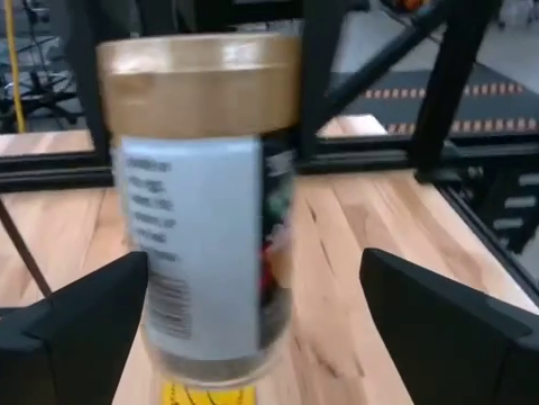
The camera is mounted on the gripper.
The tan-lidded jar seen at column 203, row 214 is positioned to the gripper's left.
